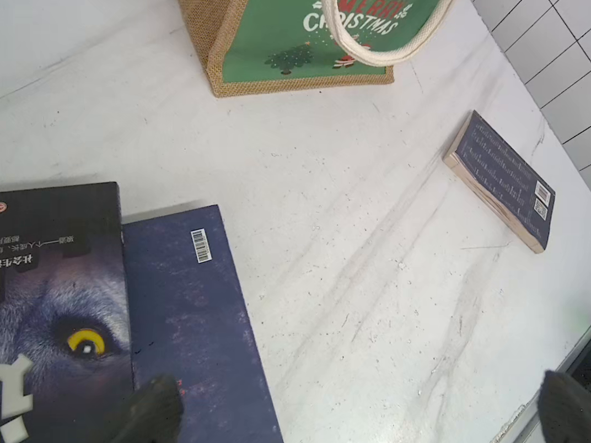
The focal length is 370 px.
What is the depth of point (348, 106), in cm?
46.9
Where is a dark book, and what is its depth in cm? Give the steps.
Location: (481, 158)
Edges: (457, 134), (550, 226)
Span in pixels = √((550 - 457)² + (226 - 134)²) = 131 px
True span ≈ 18.5 cm
Distance = focal length × true span / span in pixels = 370 × 18.5 / 131 = 52.3 cm
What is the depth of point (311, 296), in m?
0.341
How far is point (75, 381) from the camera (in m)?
0.213
